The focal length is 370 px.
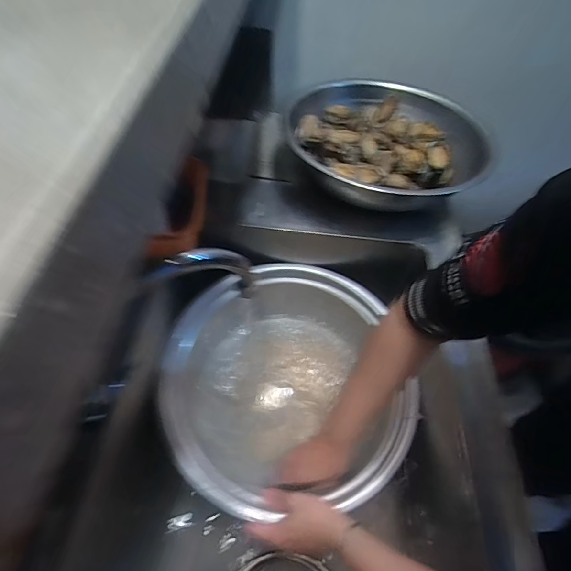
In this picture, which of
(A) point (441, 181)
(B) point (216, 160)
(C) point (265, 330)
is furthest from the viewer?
(C) point (265, 330)

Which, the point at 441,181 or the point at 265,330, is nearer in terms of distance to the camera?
the point at 441,181

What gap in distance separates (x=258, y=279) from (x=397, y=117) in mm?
457

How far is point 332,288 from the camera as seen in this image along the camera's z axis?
2.398ft

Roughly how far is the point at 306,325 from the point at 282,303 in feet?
0.25

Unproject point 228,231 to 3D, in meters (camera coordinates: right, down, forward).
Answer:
(-0.109, -0.104, 0.703)

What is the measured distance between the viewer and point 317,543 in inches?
19.12

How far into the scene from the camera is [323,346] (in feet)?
2.65

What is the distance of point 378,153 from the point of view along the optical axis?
2.263 ft

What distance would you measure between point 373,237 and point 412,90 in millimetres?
386

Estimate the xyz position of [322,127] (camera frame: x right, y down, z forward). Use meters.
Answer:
(0.072, -0.311, 0.725)

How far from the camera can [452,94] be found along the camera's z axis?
0.79 m

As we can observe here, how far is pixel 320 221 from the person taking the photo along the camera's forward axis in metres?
0.67

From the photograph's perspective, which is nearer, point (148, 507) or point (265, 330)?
point (148, 507)

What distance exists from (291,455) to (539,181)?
2.322ft

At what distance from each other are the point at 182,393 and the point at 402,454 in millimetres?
398

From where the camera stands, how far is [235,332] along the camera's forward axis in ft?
2.62

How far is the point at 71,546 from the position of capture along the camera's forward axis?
58.8cm

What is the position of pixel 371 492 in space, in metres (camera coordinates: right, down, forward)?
(0.129, 0.309, 0.548)

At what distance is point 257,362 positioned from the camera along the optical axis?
0.78m

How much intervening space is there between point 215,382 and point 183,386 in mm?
66

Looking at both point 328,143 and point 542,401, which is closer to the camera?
point 328,143

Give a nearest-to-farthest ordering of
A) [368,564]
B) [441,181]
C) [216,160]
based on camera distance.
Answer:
1. [368,564]
2. [216,160]
3. [441,181]
